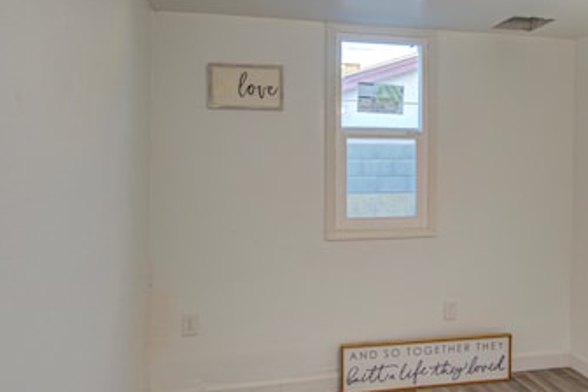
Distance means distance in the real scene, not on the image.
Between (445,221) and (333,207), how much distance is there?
747 millimetres

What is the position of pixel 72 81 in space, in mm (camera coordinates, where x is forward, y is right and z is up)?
(1494, -600, 325)

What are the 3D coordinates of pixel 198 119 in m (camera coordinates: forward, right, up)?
(2.93, -0.51, 0.44)

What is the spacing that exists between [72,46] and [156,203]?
1.53 m

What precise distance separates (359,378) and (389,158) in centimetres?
137

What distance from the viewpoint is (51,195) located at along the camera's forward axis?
1337mm

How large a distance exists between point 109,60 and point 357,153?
62.7 inches

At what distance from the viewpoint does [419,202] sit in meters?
3.10

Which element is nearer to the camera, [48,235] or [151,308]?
[48,235]

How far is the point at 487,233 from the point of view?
312 centimetres

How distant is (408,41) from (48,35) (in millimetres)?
2261

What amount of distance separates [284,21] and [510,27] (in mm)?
1400

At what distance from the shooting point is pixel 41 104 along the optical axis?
1.25 meters

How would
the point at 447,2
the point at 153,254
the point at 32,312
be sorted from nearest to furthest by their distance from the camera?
the point at 32,312, the point at 447,2, the point at 153,254

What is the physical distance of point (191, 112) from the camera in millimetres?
2922

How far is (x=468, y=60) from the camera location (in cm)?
305

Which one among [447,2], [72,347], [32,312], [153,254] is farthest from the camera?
[153,254]

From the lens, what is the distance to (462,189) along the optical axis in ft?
10.1

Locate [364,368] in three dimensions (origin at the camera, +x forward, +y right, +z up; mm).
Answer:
(3029, 457, -1053)

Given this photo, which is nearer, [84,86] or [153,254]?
[84,86]

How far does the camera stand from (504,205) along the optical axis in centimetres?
312

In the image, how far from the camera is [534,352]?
125 inches

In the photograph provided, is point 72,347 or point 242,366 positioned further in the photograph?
point 242,366
